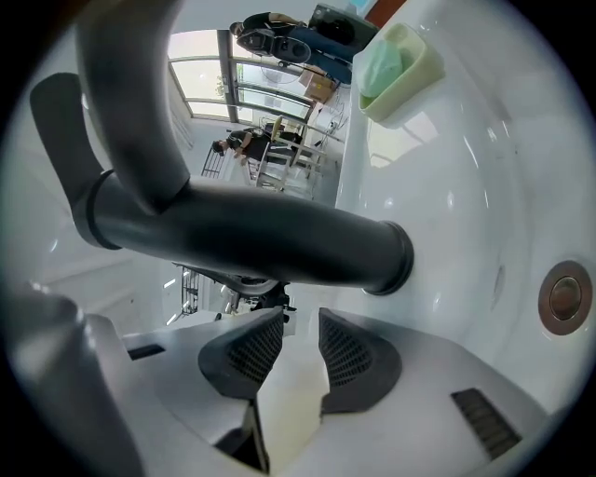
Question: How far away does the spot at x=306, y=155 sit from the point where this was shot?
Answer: About 2.093 meters.

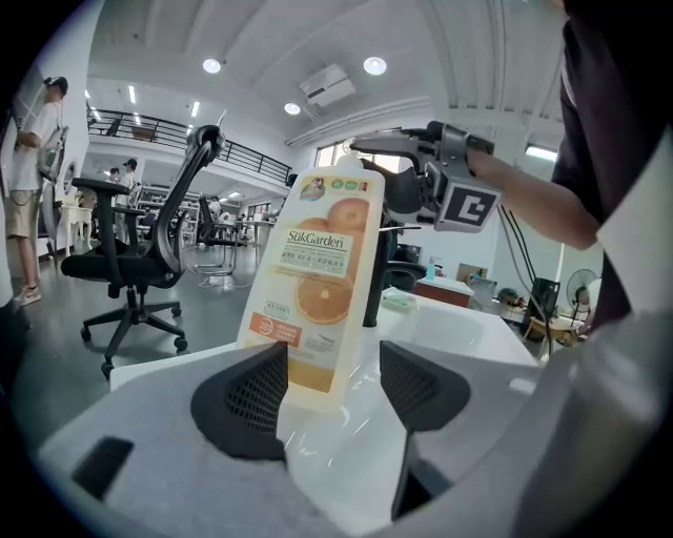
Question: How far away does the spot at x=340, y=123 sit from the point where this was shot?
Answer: About 4.255 meters.

